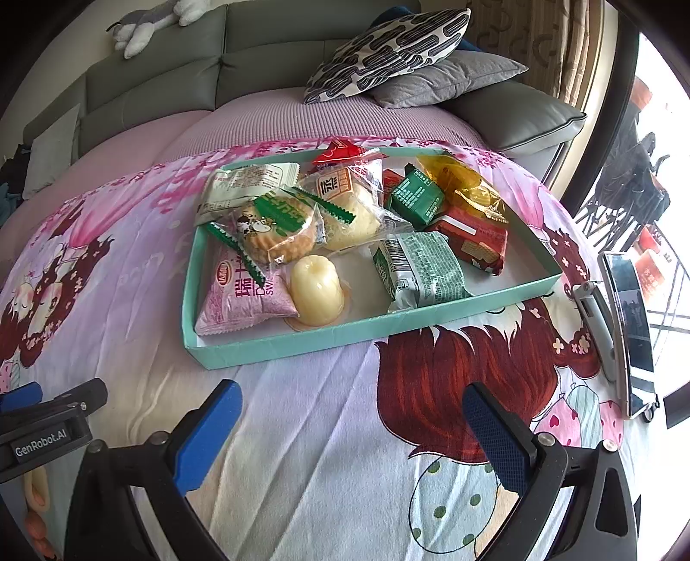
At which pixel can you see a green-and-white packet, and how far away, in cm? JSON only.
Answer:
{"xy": [420, 269], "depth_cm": 16.4}

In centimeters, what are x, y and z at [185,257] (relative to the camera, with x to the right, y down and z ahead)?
(-14.6, -4.2, 20.1)

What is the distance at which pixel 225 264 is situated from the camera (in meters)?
0.150

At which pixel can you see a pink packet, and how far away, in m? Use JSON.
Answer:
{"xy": [242, 297], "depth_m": 0.144}

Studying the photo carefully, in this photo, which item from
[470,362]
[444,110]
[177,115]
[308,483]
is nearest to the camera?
[308,483]

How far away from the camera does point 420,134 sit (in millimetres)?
415

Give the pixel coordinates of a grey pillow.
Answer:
[448,80]

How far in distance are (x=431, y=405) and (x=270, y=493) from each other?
10.3 centimetres

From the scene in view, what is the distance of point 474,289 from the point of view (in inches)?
7.58

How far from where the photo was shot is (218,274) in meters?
0.147

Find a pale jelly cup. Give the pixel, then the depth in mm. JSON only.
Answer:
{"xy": [317, 286], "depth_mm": 148}

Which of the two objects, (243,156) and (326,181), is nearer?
(326,181)

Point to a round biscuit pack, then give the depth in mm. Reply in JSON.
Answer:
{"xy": [276, 228], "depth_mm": 145}

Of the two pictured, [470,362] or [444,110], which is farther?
[444,110]

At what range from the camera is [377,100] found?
0.449 metres

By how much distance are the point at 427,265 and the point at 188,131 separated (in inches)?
24.11

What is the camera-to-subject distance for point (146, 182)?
0.289 metres

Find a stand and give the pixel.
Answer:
[598,327]

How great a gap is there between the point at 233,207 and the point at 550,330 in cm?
27.0

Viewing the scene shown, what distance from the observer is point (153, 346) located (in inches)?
6.00

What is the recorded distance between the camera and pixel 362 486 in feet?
0.374

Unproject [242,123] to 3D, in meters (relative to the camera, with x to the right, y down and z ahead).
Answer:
(-0.209, -0.352, 0.398)

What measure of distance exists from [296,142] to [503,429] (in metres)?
0.429
